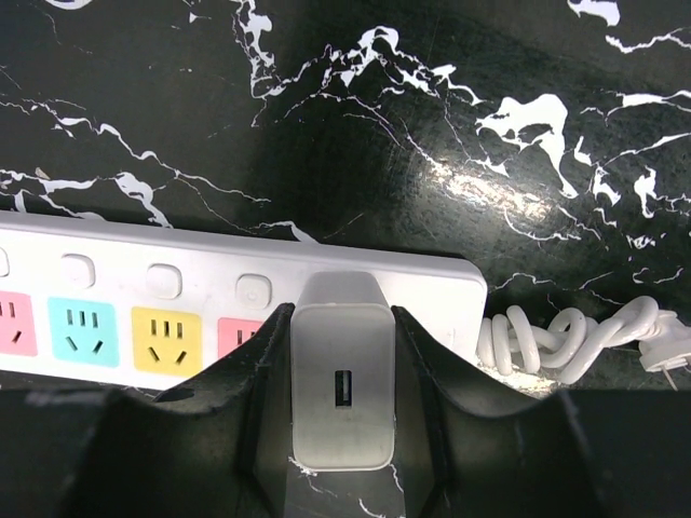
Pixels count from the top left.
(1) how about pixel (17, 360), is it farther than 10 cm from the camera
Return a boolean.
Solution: true
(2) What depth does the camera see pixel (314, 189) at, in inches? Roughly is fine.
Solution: about 8 in
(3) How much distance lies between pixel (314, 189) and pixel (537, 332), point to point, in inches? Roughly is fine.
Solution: about 5 in
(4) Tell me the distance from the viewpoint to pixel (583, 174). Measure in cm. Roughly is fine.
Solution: about 19 cm
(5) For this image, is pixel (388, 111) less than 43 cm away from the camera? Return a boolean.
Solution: true
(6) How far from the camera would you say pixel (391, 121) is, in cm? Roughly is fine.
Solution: about 20 cm
